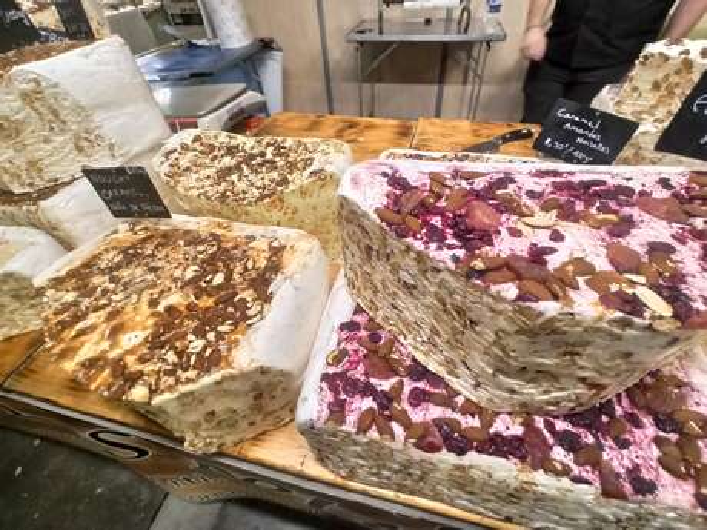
camera-to-price tag at x=583, y=134 distance:
0.499m.
estimated depth of point x=704, y=119:
0.449m.
closer one (point x=283, y=202, point x=481, y=248):
Point x=481, y=248.
the price tag at x=583, y=134 to point x=704, y=119 straight line:
0.103m.
measured depth of point x=6, y=318:
0.527m.
